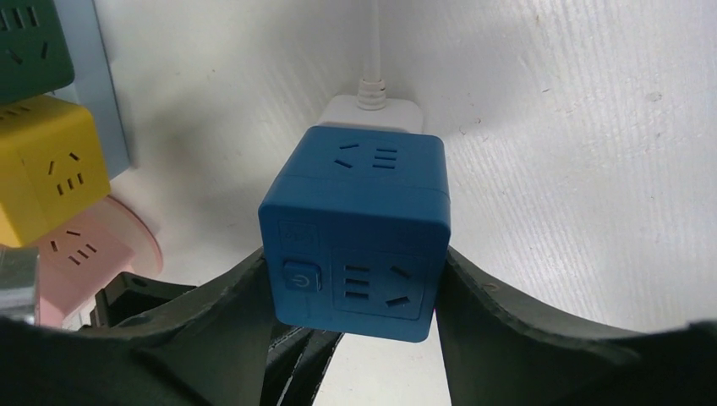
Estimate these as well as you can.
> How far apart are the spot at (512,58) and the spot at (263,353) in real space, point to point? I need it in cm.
15.8
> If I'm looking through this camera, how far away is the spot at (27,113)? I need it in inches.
7.2
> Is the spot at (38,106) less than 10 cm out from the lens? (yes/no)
No.
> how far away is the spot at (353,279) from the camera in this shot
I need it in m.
0.122
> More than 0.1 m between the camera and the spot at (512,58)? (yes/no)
Yes.
